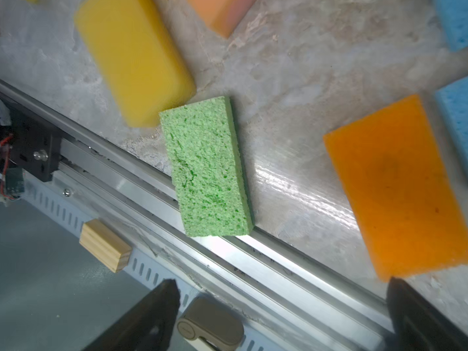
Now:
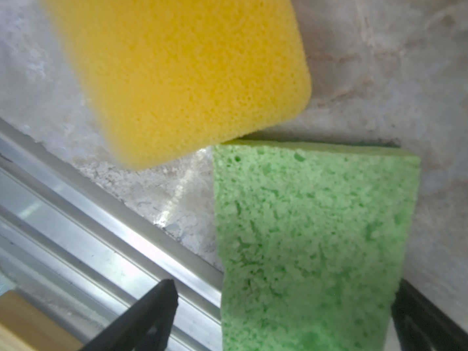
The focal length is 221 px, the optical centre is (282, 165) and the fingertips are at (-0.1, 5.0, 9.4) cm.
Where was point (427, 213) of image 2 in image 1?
[254, 125]
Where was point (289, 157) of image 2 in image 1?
[182, 108]
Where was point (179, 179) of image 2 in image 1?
[158, 139]
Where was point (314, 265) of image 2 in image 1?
[202, 153]
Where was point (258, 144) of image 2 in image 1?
[173, 108]
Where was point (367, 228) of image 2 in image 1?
[214, 129]
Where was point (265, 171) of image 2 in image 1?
[176, 117]
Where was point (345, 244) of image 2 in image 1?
[209, 139]
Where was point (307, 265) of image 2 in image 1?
[199, 154]
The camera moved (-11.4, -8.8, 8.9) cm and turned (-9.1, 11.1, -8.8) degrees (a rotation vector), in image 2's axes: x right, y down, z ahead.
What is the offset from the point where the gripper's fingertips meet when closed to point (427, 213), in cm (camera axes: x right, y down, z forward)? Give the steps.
Match in image 1: (254, 125)
Lens distortion: small
Without the rotation = (254, 125) rotated by (9.1, -11.1, 8.8) degrees = (217, 77)
Disparity in x = 217 − 427 = -210 px
Pixels from centre = 217 − 282 = -65 px
Depth = (focal length × move right − pixels from centre × move ahead) / disparity = (221 × (-11.4) − (-65) × 8.9) / (-210) = (-2519.4 − (-578.5)) / (-210) = -1940.9 / (-210) = 9.2 cm
Right of the camera = (x − centre x) × depth / focal length = (427 − 282) × 9.2 / 221 = 6.0 cm
Down from the camera = (y − centre y) × depth / focal length = (213 − 165) × 9.2 / 221 = 2.0 cm
Offset = (right, down, depth) − fingertips = (6.0, 2.0, 9.2) − (-0.1, 5.0, 9.4) = (6.1, -3.0, -0.2) cm
Between the fingers? no
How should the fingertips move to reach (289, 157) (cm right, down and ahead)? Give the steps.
Match in image 1: (182, 108)
Lens distortion: small
Without the rotation = (182, 108) rotated by (9.1, -11.1, 8.8) degrees = (131, 38)
Disparity in x = 131 − 289 = -158 px
Pixels from centre = 131 − 282 = -151 px
Depth = (focal length × move right − pixels from centre × move ahead) / disparity = (221 × (-11.4) − (-151) × 8.9) / (-158) = (-2519.4 − (-1343.9)) / (-158) = -1175.5 / (-158) = 7.4 cm
Right of the camera = (x − centre x) × depth / focal length = (289 − 282) × 7.4 / 221 = 0.2 cm
Down from the camera = (y − centre y) × depth / focal length = (157 − 165) × 7.4 / 221 = -0.3 cm
Offset = (right, down, depth) − fingertips = (0.2, -0.3, 7.4) − (-0.1, 5.0, 9.4) = (0.3, -5.3, -2.0) cm
Between the fingers? no
